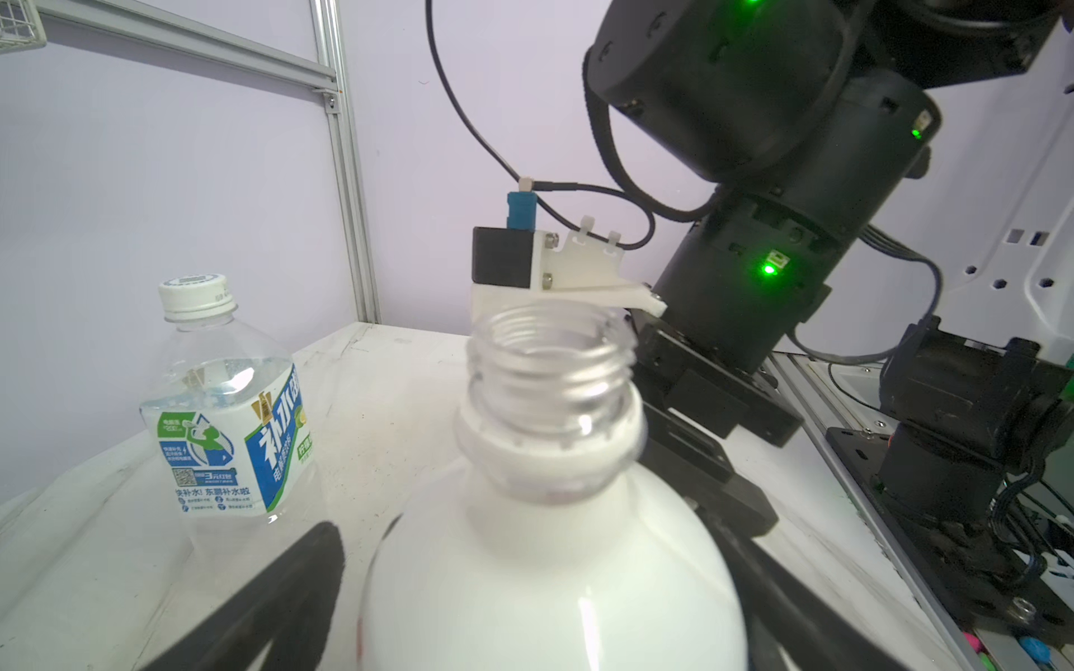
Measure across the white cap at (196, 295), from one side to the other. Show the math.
Real span ≈ 2.3 cm
Edges: (193, 275), (201, 319)
Span in the image = sqrt((201 - 193)^2 + (319 - 275)^2) = 45 px
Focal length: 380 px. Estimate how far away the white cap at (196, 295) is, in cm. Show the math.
Distance from the camera = focal length * real span / span in the image = 380 * 2.3 / 45 = 19.4 cm
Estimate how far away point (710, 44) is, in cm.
10.6
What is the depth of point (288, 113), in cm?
57.8
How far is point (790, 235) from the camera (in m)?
0.14
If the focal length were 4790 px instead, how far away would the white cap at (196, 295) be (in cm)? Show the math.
Distance from the camera = focal length * real span / span in the image = 4790 * 2.3 / 45 = 244.8 cm
